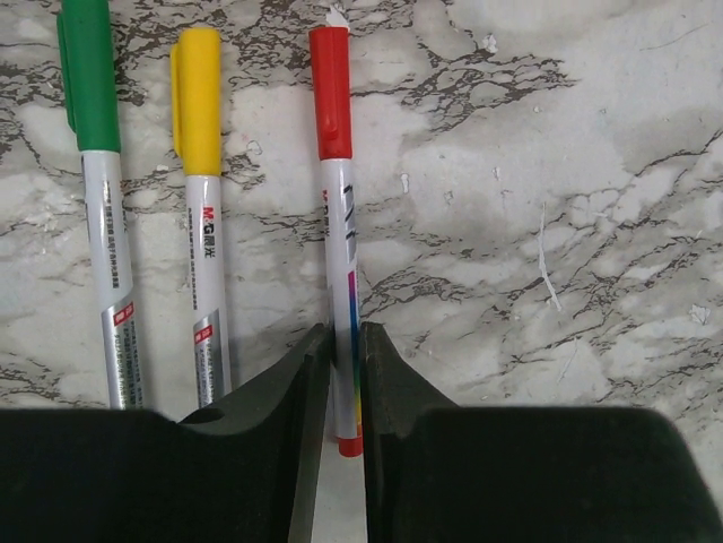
**Question:** How far into the scene is pixel <22, 190>, counting from the camera?
A: 128 mm
B: 262 mm
C: 62 mm
**Answer:** A

**Question:** So how far away from us is the tabletop at <542, 170> in this picture?
A: 99 mm
B: 168 mm
C: 58 mm
D: 34 mm
**Answer:** B

**Question:** How far is pixel <172, 230> from where the picture was taken?
A: 218 mm
B: 139 mm
**Answer:** B

**Question:** What's the z-distance of pixel <340, 278> from the camera?
A: 281 mm
B: 551 mm
C: 73 mm
D: 143 mm
**Answer:** D

**Question:** Pixel <269, 524> or pixel <356, 329>, farther from camera?
A: pixel <356, 329>
B: pixel <269, 524>
**Answer:** A

